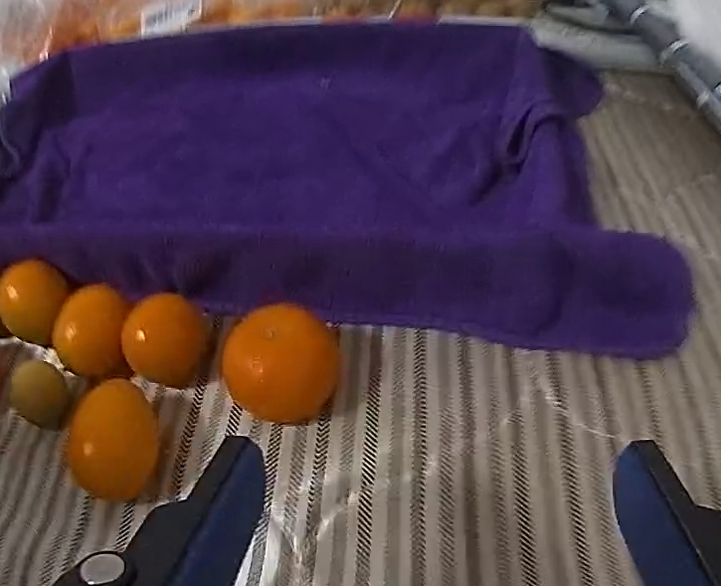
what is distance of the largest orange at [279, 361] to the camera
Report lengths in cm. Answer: 19.0
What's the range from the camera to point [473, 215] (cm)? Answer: 25.8
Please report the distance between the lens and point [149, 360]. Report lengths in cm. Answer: 20.6
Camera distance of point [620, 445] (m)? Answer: 0.182
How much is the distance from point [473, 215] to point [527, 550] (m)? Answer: 0.145
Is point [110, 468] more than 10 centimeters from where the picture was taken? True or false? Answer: true
